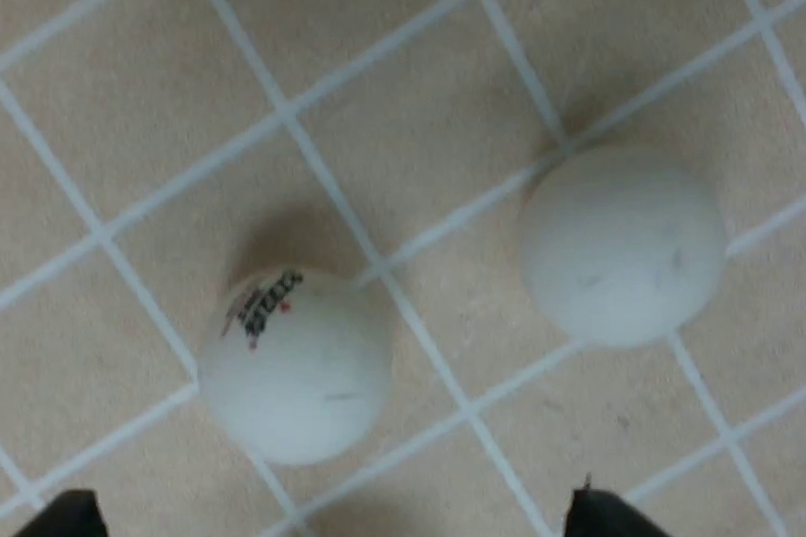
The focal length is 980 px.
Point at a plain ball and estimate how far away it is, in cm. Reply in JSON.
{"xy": [620, 222], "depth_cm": 18.3}
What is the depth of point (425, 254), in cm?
21.9
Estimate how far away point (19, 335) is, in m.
0.218
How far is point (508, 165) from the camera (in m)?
0.215
